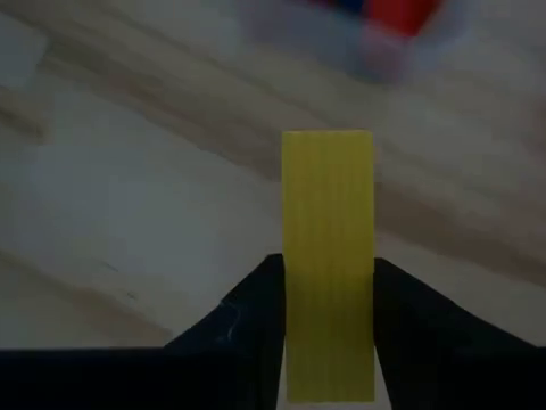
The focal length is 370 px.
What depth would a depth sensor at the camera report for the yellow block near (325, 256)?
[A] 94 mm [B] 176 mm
A
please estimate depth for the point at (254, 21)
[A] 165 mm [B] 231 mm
B
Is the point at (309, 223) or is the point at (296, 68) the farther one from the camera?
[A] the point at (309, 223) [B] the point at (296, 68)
B
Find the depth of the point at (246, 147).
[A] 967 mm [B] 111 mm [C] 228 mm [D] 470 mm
C
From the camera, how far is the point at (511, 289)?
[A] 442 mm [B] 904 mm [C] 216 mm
C
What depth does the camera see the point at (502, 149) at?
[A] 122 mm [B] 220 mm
B
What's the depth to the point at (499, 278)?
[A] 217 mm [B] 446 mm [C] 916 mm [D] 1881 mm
A
